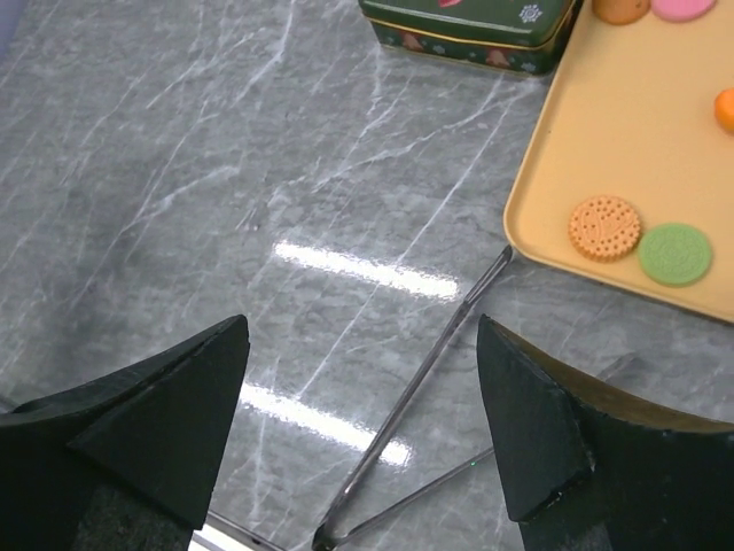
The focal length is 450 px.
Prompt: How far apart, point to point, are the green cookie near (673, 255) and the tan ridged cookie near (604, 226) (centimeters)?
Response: Somewhere around 4.8cm.

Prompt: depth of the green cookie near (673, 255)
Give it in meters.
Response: About 0.310m.

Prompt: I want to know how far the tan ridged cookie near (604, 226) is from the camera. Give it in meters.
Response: Somewhere near 0.326m.

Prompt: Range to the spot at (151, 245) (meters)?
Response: The camera is 0.479m from the spot at (151, 245).

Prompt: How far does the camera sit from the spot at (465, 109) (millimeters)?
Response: It's about 395mm away.

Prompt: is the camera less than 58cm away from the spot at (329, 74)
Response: Yes

